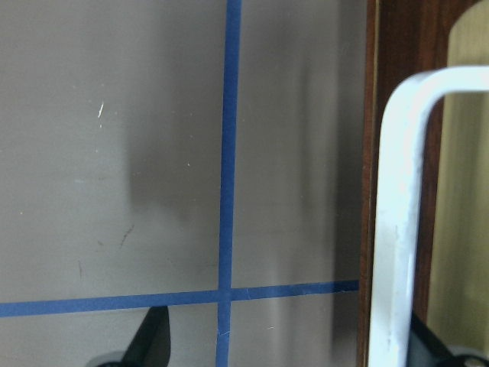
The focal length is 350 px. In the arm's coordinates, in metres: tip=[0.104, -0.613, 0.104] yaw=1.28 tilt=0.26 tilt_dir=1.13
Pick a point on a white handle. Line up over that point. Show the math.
White handle: pixel (397, 230)
Spot straight below the gripper: (227, 241)
Gap right in the image ≈ 0.038 m
Gap up in the image ≈ 0.044 m
Image right, in the arm's axes = (cos(yaw), sin(yaw)) = (cos(1.28), sin(1.28)) = (0.287, 0.958)
Image up, in the arm's axes = (-sin(yaw), cos(yaw)) = (-0.958, 0.287)
Move = gap right × image right + gap up × image up = 0.038 × (0.287, 0.958) + 0.044 × (-0.958, 0.287) = (-0.031, 0.049) m
New position = tip + move = (0.104, -0.613) + (-0.031, 0.049) = (0.073, -0.564) m
Length of the move = √((-0.031)² + 0.049²) = 0.058 m
Lined up before moving (within 0.02 m)? 0.058 ≥ 0.02, so no
